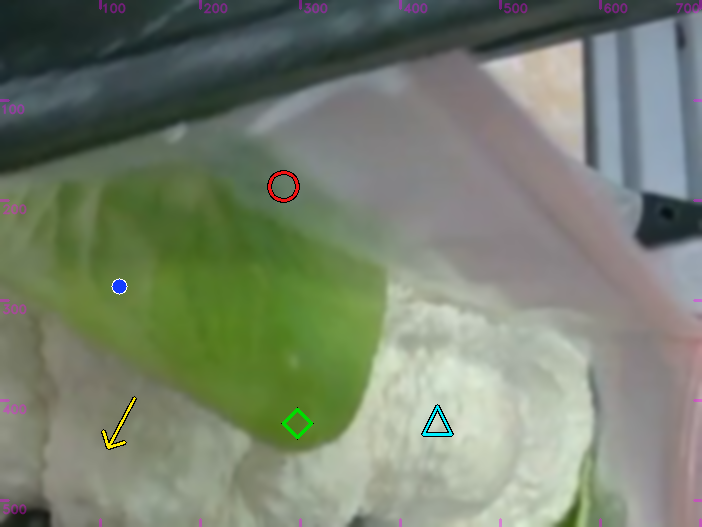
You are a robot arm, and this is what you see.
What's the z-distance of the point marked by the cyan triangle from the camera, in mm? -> 133 mm.
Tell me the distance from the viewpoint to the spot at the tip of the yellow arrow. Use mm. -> 118 mm.
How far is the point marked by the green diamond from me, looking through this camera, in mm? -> 115 mm.
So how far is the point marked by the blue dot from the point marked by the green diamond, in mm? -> 22 mm.
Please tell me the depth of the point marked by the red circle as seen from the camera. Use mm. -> 118 mm.
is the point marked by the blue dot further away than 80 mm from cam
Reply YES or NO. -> YES.
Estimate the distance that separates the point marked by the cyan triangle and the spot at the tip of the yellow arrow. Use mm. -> 38 mm.
